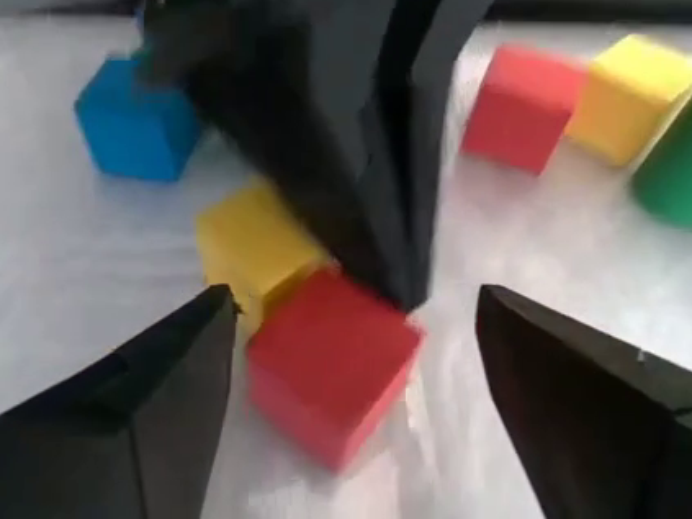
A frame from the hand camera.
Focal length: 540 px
> Tell me the width of the yellow cube at 645,76 in the real world.
3 cm
> What distance is the blue cube at 139,123 from the camera at?
16 cm
> Determine whether the red block at 524,103 is wider than 4 cm. Answer yes or no.
no
